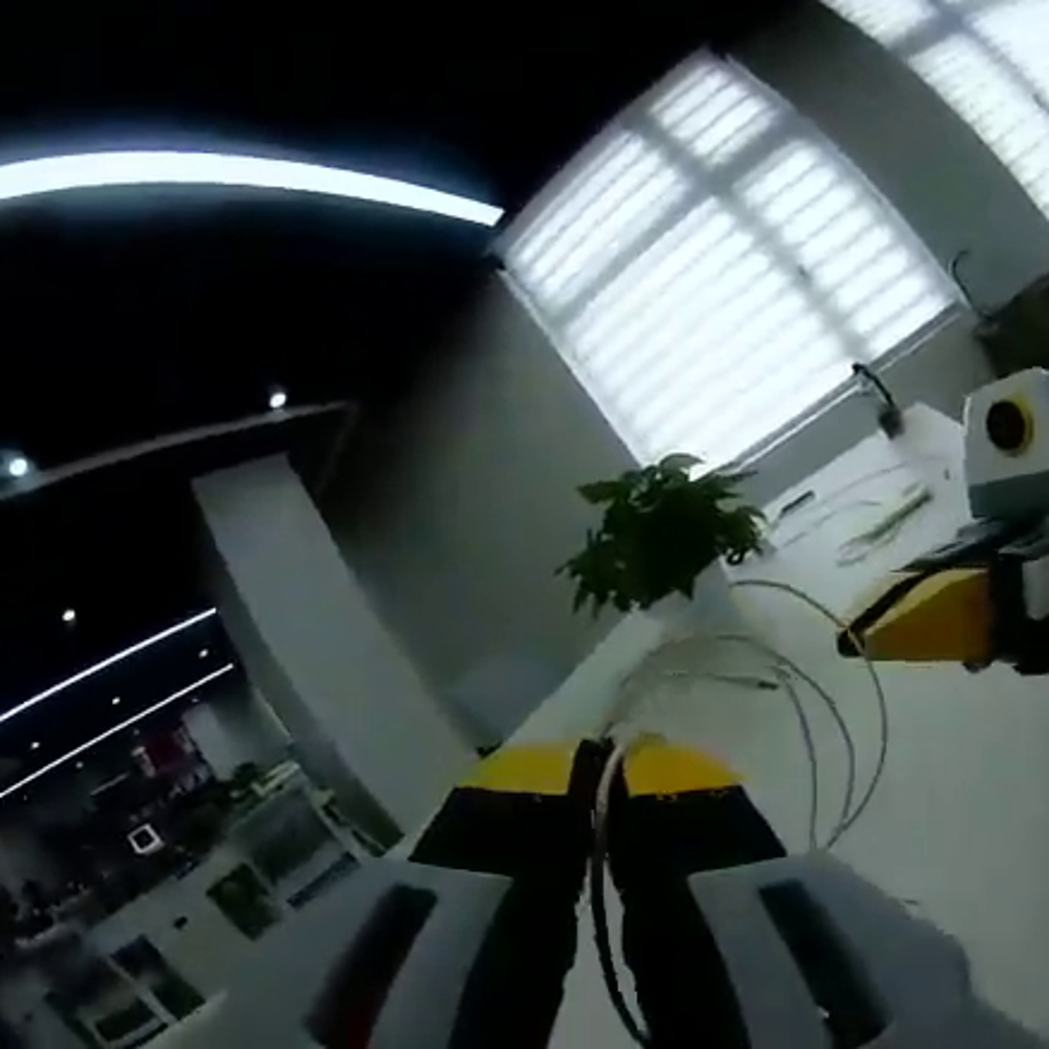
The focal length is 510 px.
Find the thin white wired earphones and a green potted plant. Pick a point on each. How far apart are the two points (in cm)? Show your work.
Thin white wired earphones: pixel (815, 702), depth ≈ 47.8 cm
Green potted plant: pixel (657, 535), depth ≈ 84.1 cm
Difference in the image plane ≈ 20.7 cm
Depth difference = 84.1 - 47.8 = 36.3 cm
Total distance = sqrt(difference in the image plane^2 + depth difference^2) = sqrt(20.7^2 + 36.3^2) = 41.8 cm
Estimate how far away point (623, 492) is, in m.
0.888
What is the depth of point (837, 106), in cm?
163.4
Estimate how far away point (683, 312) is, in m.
2.340
